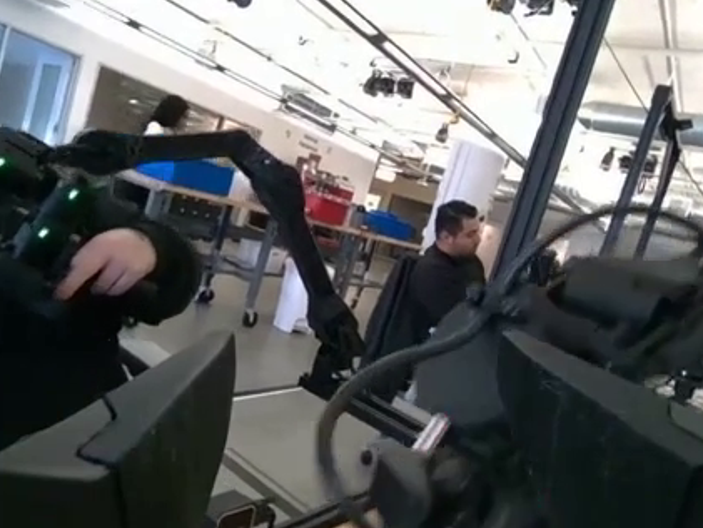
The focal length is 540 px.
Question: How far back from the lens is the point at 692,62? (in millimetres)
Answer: 3925 mm

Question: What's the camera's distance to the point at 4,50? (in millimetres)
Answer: 4641 mm

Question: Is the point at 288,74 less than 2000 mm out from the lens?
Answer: no

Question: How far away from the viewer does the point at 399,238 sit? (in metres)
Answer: 5.114 m

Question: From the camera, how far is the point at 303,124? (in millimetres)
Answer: 5504 mm

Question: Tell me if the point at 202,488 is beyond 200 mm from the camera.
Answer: no

